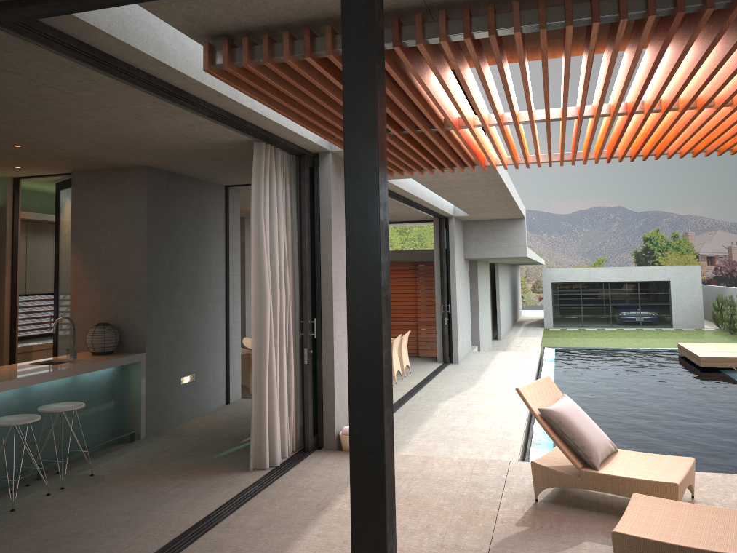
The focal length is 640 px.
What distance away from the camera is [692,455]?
23.4ft

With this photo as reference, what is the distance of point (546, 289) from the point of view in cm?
3040

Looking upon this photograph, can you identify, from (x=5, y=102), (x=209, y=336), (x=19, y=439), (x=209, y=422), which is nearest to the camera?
(x=5, y=102)

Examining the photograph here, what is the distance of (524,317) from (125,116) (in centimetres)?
3456

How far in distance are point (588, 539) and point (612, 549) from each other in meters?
0.18

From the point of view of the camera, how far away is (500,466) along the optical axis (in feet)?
19.1

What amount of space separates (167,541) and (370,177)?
3.24 metres

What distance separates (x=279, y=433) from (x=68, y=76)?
356 centimetres

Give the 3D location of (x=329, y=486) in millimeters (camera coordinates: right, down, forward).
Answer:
(-321, 1703, 5401)

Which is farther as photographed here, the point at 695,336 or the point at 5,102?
the point at 695,336

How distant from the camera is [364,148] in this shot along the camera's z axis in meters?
2.17

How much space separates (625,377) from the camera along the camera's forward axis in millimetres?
12230

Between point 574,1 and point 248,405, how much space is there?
696cm

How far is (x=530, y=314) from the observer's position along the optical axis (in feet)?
131

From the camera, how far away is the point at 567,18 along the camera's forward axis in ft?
8.94

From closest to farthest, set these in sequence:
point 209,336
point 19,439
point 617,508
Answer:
point 617,508 < point 19,439 < point 209,336

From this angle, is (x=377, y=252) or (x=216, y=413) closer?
(x=377, y=252)

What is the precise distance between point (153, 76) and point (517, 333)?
2538 cm

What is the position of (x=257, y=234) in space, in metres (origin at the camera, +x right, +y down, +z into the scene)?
(-1.01, -0.38, 5.85)

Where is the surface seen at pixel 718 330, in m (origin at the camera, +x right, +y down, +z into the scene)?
(14.84, 2.28, 27.55)

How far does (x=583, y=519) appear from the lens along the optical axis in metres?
4.59

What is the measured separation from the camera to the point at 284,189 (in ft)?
20.7

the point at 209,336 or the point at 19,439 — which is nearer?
the point at 19,439
